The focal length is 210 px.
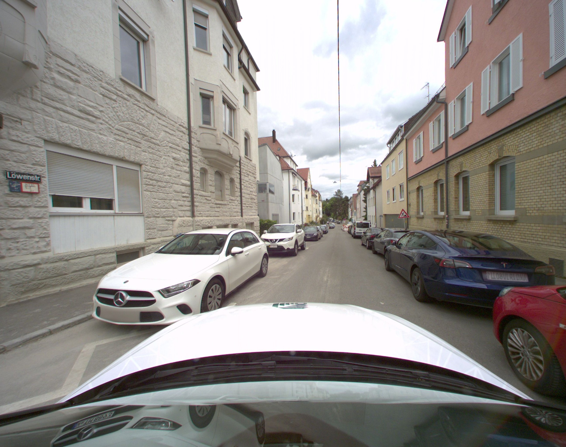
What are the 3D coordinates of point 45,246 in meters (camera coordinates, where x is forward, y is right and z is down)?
(4.39, -5.02, 0.49)

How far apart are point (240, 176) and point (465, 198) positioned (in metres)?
12.0

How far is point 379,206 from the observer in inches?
1200

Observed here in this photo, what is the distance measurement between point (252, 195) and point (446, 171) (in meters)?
11.5

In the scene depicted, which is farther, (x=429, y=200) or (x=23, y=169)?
(x=429, y=200)

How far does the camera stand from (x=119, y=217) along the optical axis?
597 cm

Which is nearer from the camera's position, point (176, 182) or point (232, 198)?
point (176, 182)

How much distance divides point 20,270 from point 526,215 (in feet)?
41.2

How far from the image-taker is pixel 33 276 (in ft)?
13.5

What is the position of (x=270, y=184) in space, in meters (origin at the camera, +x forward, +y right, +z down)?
(23.33, -1.82, -4.13)

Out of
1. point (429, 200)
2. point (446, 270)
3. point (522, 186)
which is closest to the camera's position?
point (446, 270)

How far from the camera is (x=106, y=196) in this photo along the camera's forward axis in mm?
5650

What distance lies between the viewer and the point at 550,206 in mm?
5644

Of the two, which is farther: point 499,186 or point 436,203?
point 436,203

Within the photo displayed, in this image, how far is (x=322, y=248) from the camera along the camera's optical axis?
13217 millimetres

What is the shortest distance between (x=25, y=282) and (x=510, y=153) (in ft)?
42.8

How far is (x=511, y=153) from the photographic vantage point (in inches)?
271

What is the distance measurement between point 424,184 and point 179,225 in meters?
14.6

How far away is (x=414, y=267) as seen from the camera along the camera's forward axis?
4686 mm

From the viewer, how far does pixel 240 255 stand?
4.48 meters

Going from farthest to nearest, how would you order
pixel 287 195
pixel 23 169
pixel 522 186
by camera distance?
pixel 287 195, pixel 522 186, pixel 23 169

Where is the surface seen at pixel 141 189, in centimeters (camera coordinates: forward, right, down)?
(669, -458, -103)

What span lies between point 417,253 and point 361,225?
1949 cm
